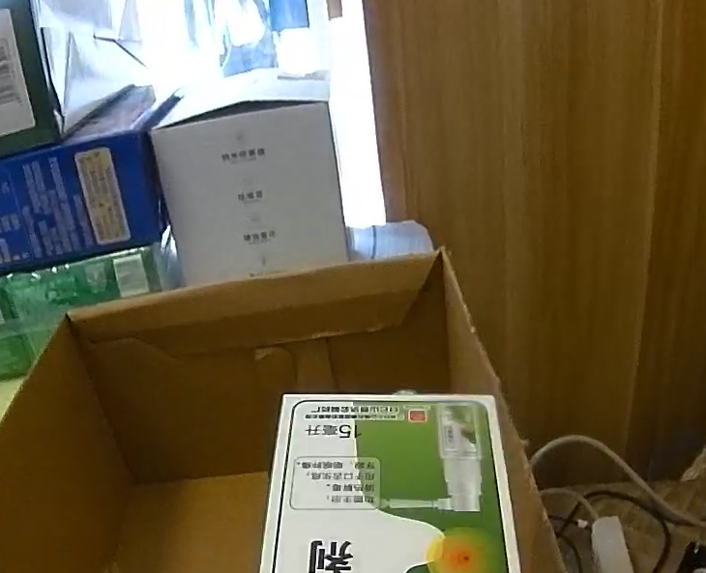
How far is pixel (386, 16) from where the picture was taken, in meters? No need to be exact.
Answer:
roughly 0.65 meters
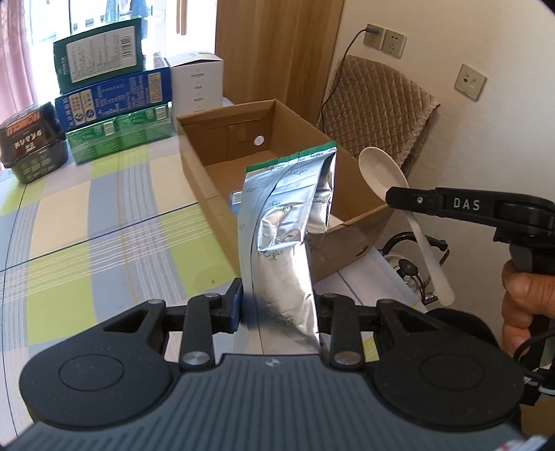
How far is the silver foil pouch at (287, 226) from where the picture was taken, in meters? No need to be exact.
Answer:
roughly 0.12 meters
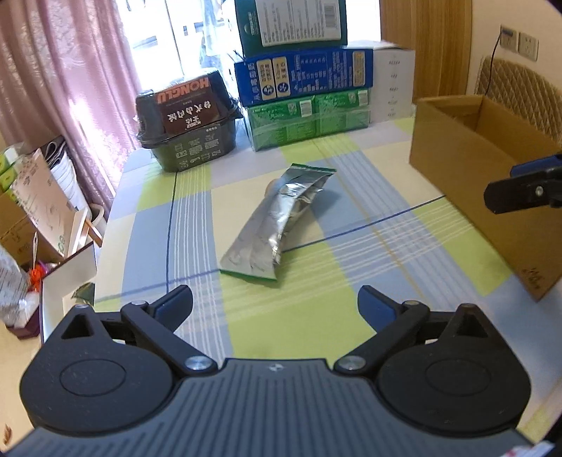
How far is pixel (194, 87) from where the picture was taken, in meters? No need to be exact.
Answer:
roughly 0.40 meters
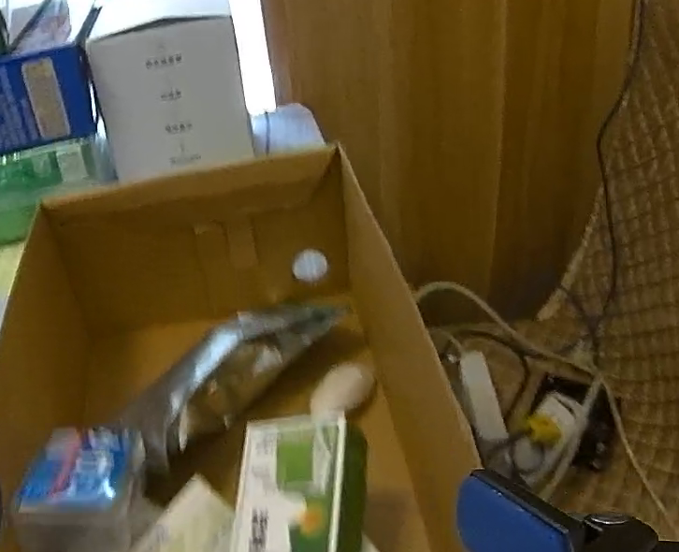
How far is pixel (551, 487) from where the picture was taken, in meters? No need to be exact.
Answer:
roughly 0.71 meters
